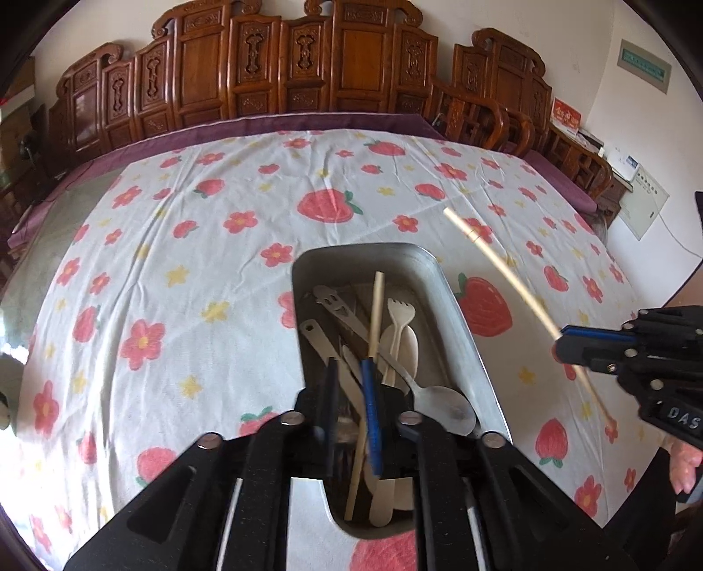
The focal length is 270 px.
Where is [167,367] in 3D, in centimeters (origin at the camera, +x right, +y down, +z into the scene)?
(-16.3, 6.1, 19.3)

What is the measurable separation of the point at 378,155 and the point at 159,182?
1.358ft

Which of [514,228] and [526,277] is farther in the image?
[514,228]

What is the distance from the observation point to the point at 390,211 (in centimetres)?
34.7

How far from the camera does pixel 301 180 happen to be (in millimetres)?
376

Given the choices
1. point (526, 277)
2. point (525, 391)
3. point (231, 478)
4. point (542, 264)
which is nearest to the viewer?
point (231, 478)

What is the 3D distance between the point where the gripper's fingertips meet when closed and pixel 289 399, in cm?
9.1

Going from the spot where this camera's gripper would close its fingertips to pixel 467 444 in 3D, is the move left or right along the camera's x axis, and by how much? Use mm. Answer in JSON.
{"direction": "right", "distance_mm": 37}

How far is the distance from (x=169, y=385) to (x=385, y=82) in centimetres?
130.0

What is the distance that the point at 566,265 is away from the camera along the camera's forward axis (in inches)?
13.38

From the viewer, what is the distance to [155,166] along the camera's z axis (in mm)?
406

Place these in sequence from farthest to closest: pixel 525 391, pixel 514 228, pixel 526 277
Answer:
pixel 514 228, pixel 526 277, pixel 525 391

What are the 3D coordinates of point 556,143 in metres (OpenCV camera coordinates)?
(1.184, -0.893, 1.017)

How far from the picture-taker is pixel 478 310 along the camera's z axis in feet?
0.87

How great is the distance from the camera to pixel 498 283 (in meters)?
0.29

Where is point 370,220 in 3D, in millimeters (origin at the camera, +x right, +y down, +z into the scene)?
(25, -99, 331)

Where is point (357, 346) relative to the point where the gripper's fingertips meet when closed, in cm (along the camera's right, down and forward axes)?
(0.6, 0.5, 9.2)

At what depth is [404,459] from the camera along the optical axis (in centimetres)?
6.8

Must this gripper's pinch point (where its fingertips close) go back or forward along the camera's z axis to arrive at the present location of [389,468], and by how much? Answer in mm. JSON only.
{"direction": "back", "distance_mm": 65}

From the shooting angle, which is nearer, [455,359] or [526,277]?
[455,359]

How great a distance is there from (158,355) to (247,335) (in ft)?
0.30

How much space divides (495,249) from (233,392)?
353 millimetres

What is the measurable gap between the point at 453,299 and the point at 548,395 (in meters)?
0.16

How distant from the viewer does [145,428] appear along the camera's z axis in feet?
0.52

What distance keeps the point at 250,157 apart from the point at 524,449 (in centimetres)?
57.2

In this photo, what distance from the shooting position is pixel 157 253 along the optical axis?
10.55 inches

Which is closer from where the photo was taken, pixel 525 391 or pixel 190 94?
pixel 525 391
